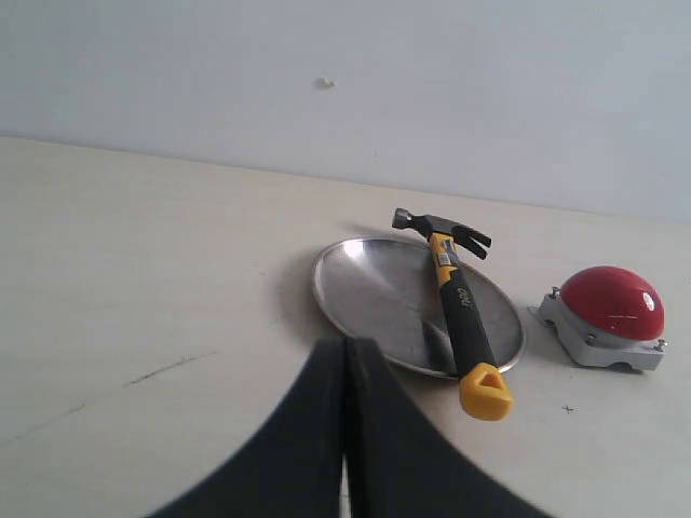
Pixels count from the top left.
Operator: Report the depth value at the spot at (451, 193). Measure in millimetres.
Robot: 780 millimeters
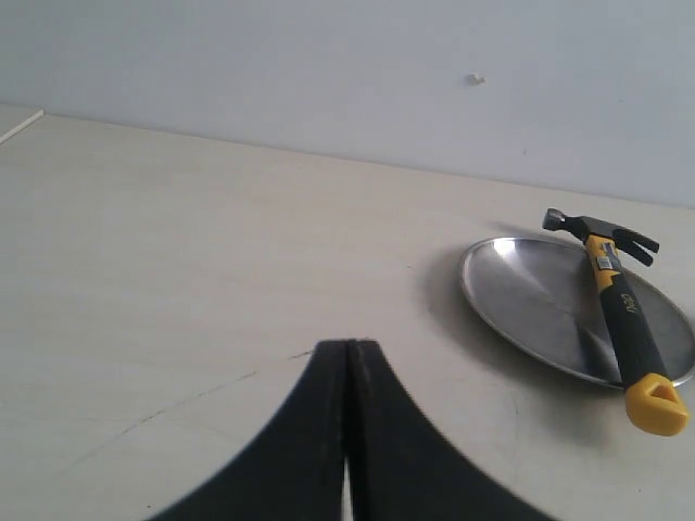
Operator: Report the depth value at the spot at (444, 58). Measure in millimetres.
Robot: 635 millimeters
